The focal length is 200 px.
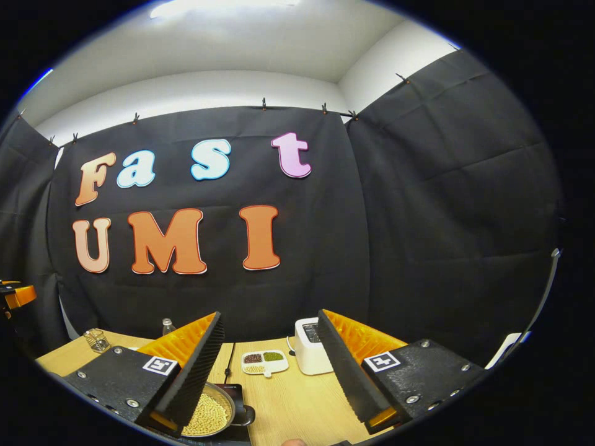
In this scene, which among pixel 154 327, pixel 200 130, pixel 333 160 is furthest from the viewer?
pixel 333 160

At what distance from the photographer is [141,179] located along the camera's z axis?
704 mm

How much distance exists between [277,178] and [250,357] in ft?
2.857

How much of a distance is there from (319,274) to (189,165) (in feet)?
2.765

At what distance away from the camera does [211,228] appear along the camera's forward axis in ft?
2.576

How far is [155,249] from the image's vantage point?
686 mm

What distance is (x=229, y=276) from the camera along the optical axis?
30.77 inches

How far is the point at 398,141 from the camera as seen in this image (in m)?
0.848

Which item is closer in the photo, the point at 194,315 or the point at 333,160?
the point at 194,315

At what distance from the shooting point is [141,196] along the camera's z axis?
27.36 inches

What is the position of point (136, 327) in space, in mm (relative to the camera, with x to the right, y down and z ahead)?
(-759, 589, 593)

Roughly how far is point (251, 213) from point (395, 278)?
0.762 metres

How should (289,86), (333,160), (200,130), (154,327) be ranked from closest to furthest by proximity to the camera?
(154,327) → (200,130) → (333,160) → (289,86)

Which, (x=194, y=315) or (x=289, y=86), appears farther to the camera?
(x=289, y=86)

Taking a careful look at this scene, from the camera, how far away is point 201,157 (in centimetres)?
81.6

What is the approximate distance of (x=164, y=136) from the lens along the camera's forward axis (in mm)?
769

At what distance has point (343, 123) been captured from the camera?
113.9 cm

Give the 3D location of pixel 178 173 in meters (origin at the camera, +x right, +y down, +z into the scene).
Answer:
(-0.536, -0.265, 0.770)

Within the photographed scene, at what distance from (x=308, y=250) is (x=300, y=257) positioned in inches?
2.15

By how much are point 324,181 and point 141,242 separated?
3.079 ft

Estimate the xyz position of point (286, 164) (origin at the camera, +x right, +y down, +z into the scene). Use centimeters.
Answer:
(-4.6, -32.6, 93.7)

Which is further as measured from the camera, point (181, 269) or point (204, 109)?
point (204, 109)

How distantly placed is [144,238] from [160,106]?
1034 mm
